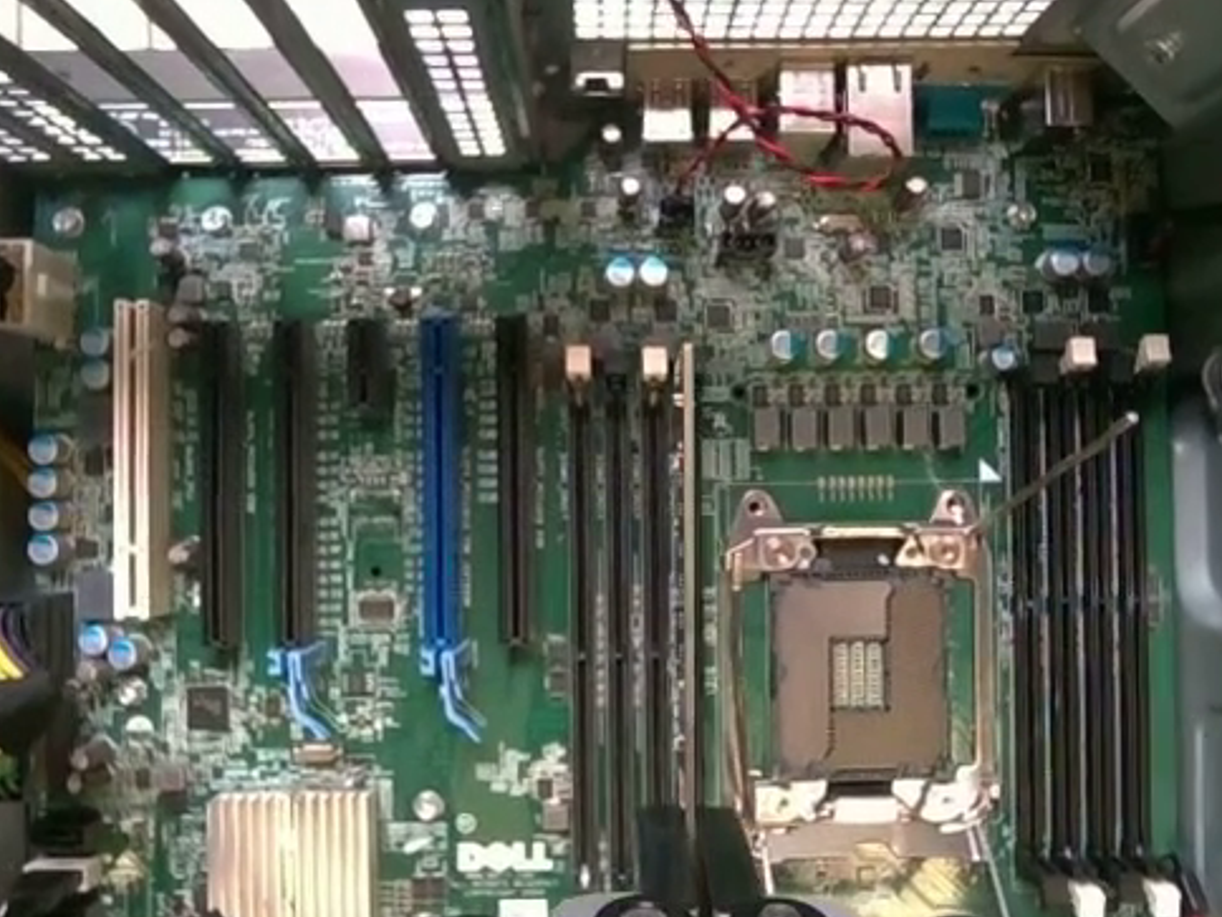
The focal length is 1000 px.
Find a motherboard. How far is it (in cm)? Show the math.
Location: (480, 519)
Edges: (29, 555), (1170, 536)
Apparent span = √((1170 − 29)² + (555 − 536)²) = 1141 px
Actual span ≈ 31.8 cm
Depth = focal length × actual span ÷ apparent span = 1000 × 31.8 ÷ 1141 = 27.9 cm
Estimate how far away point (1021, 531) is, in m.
0.277
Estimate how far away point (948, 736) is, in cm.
27.9
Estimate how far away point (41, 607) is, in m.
0.261
